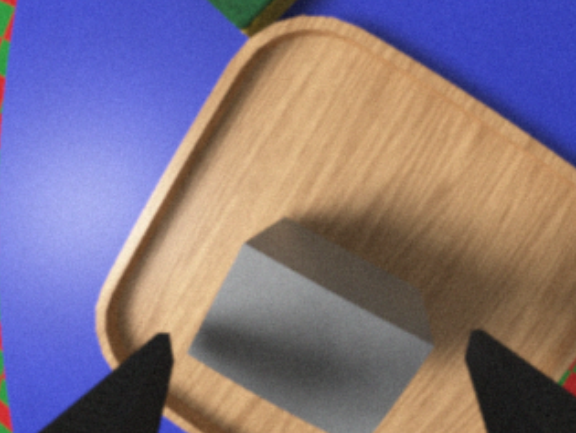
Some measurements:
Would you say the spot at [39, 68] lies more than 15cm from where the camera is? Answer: yes
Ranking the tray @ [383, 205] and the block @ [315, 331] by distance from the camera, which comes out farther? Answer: the tray
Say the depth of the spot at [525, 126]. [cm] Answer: 21.2cm
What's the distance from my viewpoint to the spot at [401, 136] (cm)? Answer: 22.1cm
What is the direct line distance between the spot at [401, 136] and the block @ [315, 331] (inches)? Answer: 4.1in
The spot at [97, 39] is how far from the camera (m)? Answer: 0.247m
